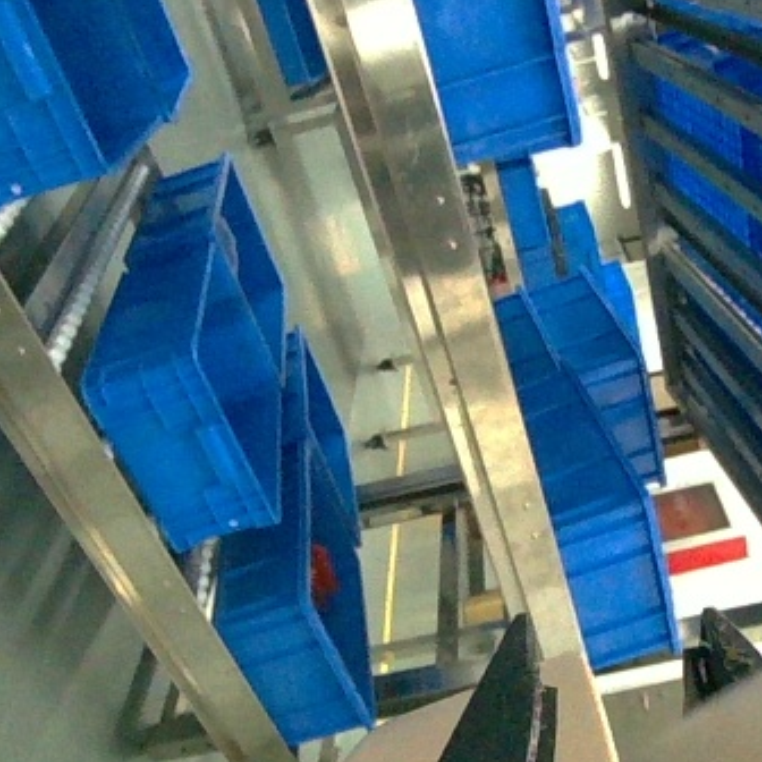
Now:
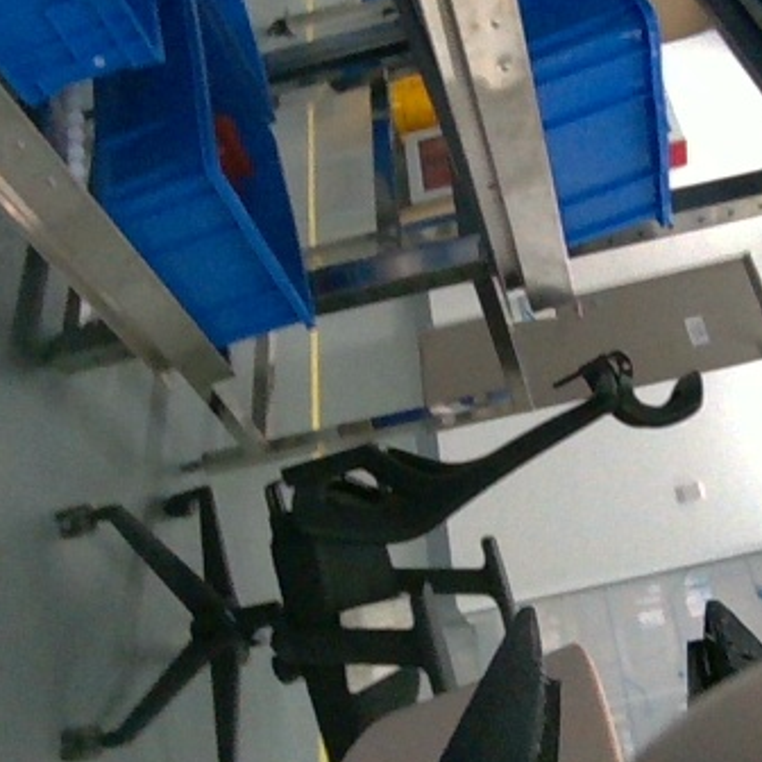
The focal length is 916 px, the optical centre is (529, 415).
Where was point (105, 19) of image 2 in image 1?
[241, 495]
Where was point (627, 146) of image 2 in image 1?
[637, 590]
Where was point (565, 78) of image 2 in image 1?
[585, 540]
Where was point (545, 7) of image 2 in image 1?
[568, 488]
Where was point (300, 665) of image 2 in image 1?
out of view
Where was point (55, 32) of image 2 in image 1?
[204, 504]
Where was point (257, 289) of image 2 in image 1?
[328, 696]
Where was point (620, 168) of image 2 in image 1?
[632, 608]
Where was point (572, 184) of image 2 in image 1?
[592, 620]
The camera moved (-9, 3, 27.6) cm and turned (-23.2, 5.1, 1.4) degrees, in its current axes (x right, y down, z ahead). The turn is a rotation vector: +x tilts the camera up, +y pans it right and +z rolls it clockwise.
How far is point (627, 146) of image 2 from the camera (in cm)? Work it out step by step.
Match in image 1: (637, 590)
Lens distortion: small
Without the rotation = (637, 590) rotated by (23.2, -5.1, -1.4) degrees = (554, 212)
Disparity in x = 554 − 627 = -73 px
Pixels from centre = 554 − 529 = 25 px
Depth = (focal length × move right − pixels from centre × move ahead) / disparity = (916 × (-9) − 25 × 27.6) / (-73) = (-8244 − 690) / (-73) = -8934 / (-73) = 122.4 cm
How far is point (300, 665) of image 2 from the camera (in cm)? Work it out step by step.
Match in image 1: out of view, so can't triangulate
Depth by eye ≈ 153.6 cm
